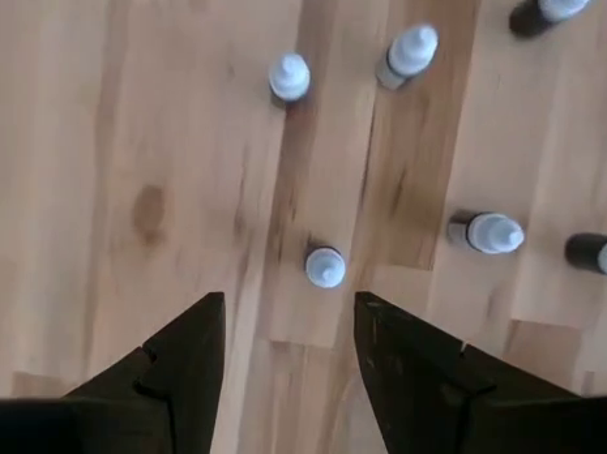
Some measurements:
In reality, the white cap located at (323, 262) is 1.8 centimeters wide.
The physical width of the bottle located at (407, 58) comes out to 1.8 centimeters.
